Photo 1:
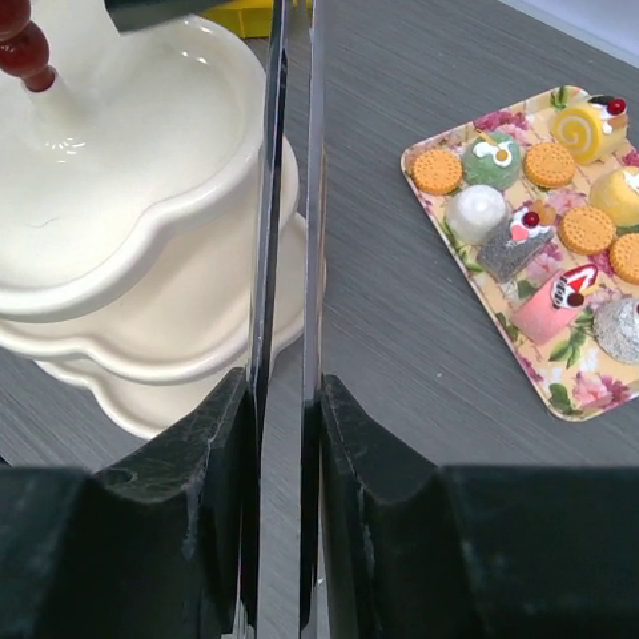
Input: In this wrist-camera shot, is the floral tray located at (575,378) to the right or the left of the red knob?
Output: right
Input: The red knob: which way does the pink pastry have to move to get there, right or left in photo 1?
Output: left
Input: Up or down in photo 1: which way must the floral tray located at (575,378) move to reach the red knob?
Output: up
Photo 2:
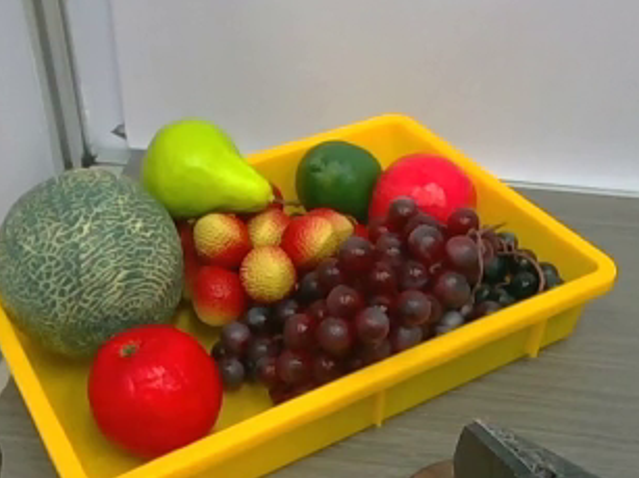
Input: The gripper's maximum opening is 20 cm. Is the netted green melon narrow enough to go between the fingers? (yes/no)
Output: yes
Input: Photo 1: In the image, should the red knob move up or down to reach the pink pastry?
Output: down
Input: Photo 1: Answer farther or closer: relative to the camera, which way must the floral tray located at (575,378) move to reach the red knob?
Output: closer
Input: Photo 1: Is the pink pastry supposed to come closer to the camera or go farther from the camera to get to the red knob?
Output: closer
